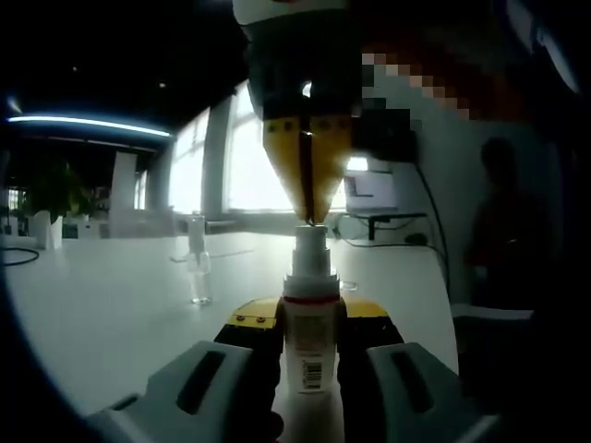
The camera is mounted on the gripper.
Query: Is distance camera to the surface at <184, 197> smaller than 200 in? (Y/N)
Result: Y
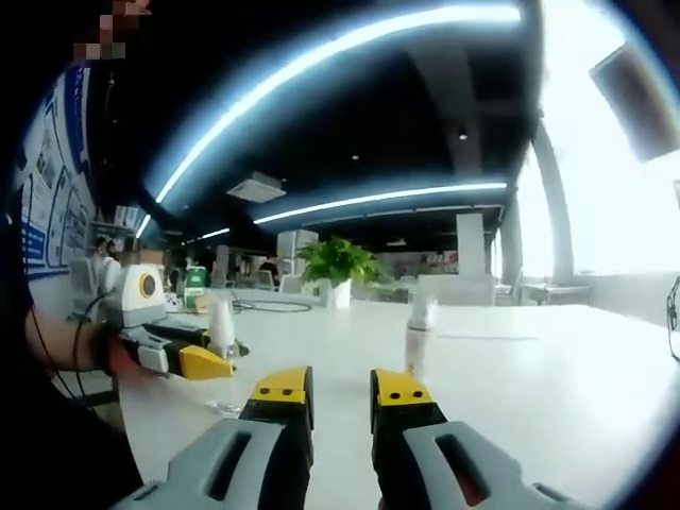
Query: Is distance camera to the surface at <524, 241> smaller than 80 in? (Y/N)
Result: N
